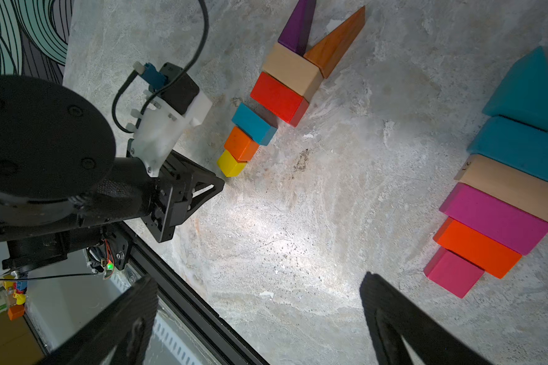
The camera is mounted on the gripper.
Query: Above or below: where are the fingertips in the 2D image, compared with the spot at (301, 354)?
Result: above
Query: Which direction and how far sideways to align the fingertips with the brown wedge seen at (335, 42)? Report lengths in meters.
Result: right 0.078
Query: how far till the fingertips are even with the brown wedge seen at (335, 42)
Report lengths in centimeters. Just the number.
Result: 18.5
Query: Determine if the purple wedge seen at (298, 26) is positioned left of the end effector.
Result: no
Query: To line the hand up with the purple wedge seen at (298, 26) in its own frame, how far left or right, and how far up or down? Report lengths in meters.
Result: right 0.043, then up 0.129
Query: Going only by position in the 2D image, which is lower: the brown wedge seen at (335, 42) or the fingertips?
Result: the fingertips
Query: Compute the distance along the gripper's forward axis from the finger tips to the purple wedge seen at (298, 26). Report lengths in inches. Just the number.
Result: 8.2
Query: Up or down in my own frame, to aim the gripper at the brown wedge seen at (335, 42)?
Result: up
